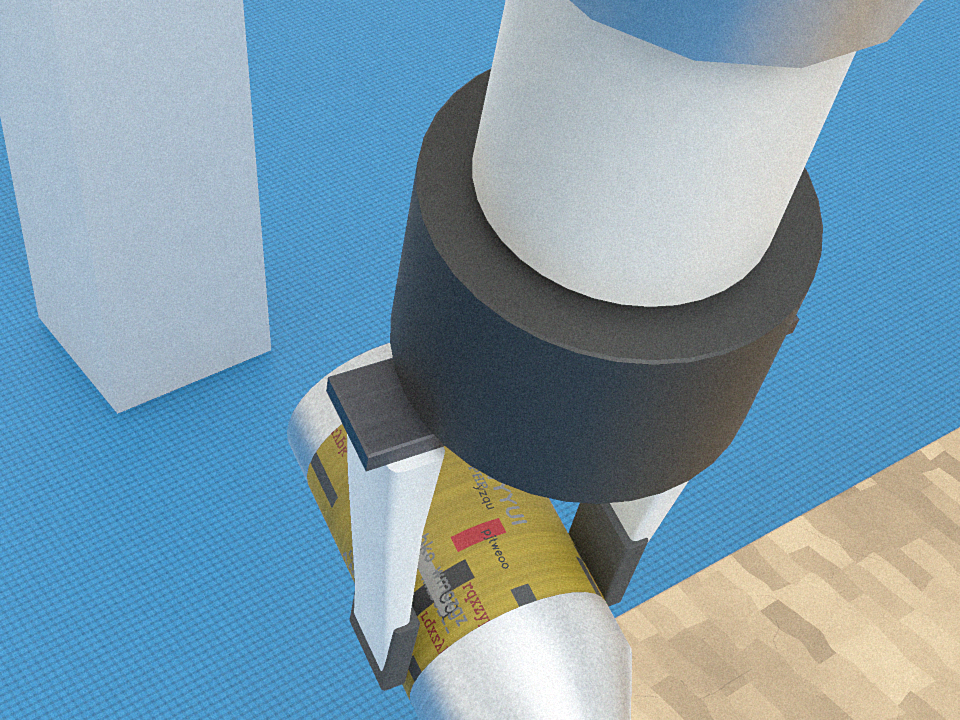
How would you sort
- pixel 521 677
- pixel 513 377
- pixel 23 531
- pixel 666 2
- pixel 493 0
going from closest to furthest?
pixel 666 2 < pixel 513 377 < pixel 521 677 < pixel 23 531 < pixel 493 0

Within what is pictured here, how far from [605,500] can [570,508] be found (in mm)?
1597

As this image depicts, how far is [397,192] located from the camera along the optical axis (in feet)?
7.87

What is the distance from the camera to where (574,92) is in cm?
26.2

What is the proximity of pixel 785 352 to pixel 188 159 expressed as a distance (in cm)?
78.4

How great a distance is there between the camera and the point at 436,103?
2.58 m

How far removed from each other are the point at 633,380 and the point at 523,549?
0.14 metres

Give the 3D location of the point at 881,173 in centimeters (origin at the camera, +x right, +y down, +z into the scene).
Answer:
(58.2, -27.0, 245.7)

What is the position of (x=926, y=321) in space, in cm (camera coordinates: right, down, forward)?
(57.8, -5.0, 219.2)

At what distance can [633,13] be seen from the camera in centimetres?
23.6

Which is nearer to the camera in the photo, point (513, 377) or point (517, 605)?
point (513, 377)

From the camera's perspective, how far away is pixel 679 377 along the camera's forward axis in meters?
0.30

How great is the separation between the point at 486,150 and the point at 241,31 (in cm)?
159.0

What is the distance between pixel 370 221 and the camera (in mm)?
2343

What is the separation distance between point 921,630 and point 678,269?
509 mm

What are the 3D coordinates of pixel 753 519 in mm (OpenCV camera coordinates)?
(308, 180, 1910)

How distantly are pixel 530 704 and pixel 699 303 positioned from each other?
0.15m

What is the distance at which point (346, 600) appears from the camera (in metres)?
1.81

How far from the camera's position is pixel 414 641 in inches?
16.26

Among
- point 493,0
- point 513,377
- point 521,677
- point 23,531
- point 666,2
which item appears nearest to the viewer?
point 666,2

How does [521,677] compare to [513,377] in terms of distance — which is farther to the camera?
[521,677]

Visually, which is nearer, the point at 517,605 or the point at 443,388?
the point at 443,388

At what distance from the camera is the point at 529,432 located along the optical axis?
313mm
